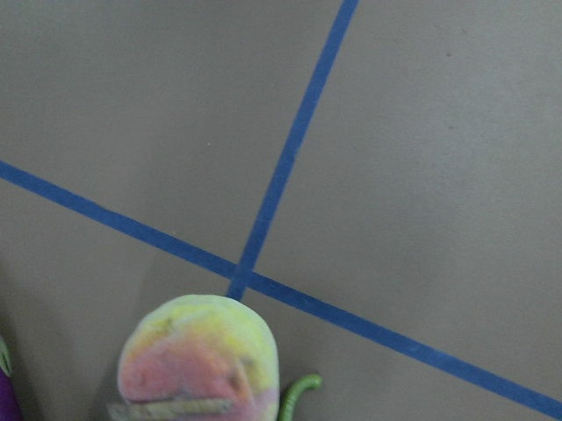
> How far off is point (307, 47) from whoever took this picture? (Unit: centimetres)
27 cm
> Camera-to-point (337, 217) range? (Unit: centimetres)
25 cm
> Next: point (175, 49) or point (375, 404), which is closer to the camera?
Point (375, 404)
